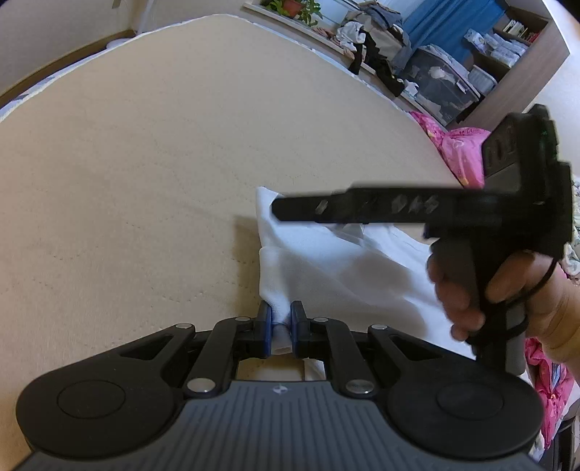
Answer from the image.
Estimate the camera's range to the surface at [62, 288]. Give it in cm. Leave out the unit.
Answer: 12.9
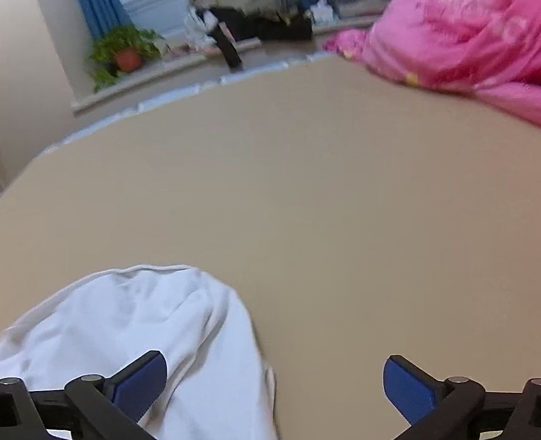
Estimate the camera's range to the surface at [300, 61]. Give it in cm. Leave out the unit.
Answer: 121.4
